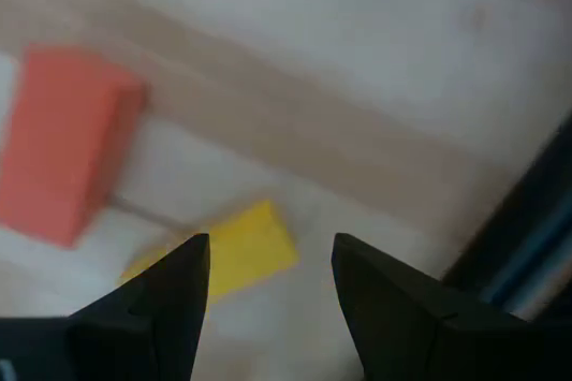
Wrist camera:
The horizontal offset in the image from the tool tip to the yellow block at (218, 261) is 1.9 cm to the left.
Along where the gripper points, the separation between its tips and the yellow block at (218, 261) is 3.5 cm.
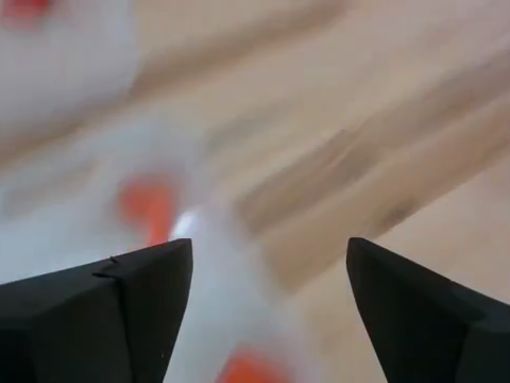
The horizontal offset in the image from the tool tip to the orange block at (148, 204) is 7.6 cm to the left.
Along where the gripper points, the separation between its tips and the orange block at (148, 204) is 13.4 cm.
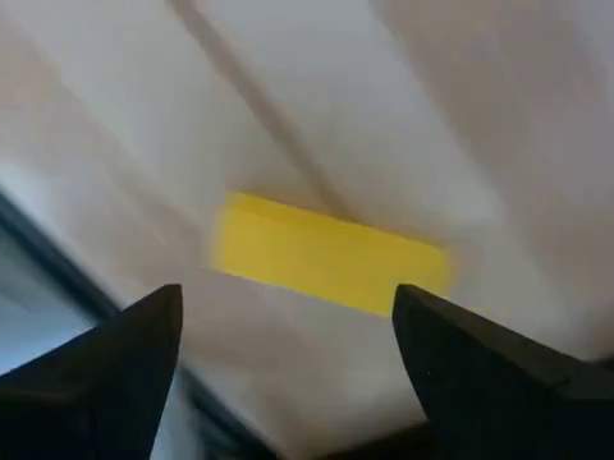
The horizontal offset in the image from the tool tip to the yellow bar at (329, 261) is 1.7 cm to the right.
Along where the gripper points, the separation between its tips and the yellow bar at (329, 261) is 3.6 cm.
